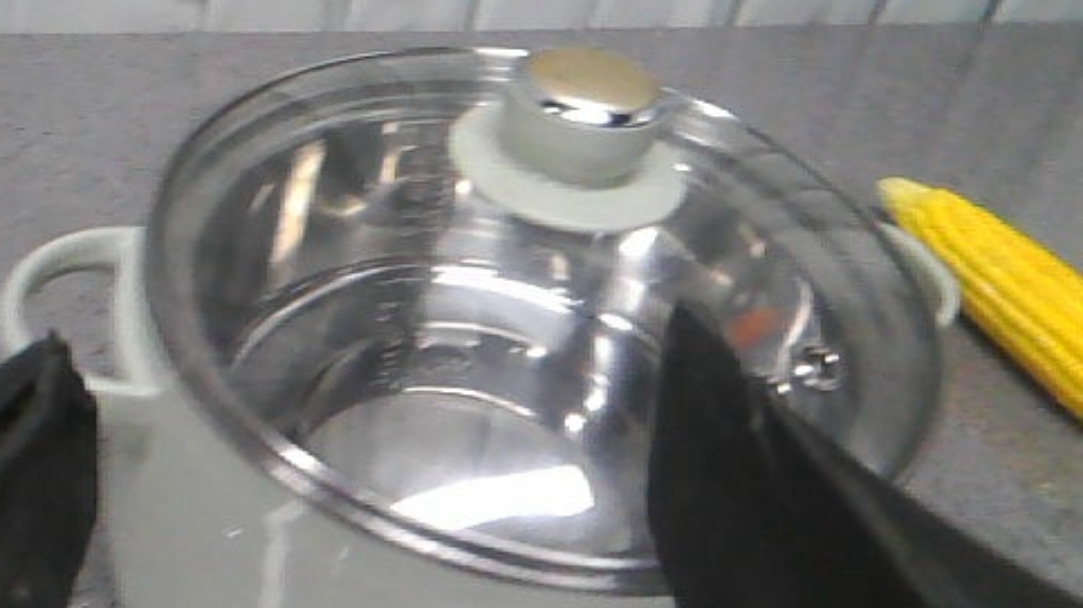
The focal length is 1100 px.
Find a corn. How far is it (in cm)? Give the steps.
Pixel: (1025, 297)
Opposite edges: (982, 326), (1050, 252)
Apparent size = sqrt((1050 - 982)^2 + (326 - 252)^2) = 100 px
Actual size: about 4.9 cm
Depth = focal length * actual size / apparent size = 1100 * 4.9 / 100 = 53.9 cm
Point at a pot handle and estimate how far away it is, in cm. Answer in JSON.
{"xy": [110, 250], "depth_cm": 33.5}
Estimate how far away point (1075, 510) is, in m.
0.465
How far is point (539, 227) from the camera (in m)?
0.302
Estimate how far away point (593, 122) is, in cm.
29.6
